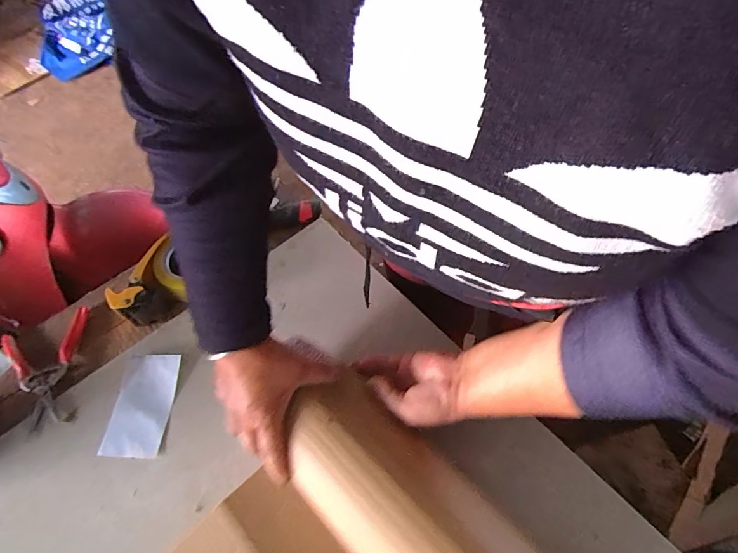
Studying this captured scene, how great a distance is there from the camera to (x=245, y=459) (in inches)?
20.04

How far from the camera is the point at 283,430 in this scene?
0.415 metres

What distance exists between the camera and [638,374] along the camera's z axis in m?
0.285

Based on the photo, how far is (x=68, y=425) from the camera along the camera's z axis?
1.771 ft

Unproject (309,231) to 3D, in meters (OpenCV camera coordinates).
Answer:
(-0.101, -0.077, 0.710)

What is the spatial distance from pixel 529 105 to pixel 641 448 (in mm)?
1282

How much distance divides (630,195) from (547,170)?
3.1cm

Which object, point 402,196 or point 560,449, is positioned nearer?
point 402,196

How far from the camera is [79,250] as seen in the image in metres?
0.931

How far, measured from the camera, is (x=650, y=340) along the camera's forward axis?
0.901ft

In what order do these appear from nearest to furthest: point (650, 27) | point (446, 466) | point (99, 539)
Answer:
point (650, 27)
point (446, 466)
point (99, 539)

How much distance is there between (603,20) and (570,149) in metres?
0.041

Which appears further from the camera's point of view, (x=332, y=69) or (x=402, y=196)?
(x=402, y=196)

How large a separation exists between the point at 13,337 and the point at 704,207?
2.664 ft

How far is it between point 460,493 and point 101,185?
2150 mm

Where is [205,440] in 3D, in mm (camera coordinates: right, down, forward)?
(-207, 208, 527)

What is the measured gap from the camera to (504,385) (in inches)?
14.59

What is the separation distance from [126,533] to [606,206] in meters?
0.586

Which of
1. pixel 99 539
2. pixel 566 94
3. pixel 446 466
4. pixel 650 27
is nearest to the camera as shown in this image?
pixel 650 27

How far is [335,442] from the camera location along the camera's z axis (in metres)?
0.408

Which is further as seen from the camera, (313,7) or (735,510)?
(735,510)

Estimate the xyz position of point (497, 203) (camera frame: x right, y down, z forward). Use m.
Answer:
(0.058, -0.033, 0.192)

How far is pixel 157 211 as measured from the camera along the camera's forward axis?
1.206 m
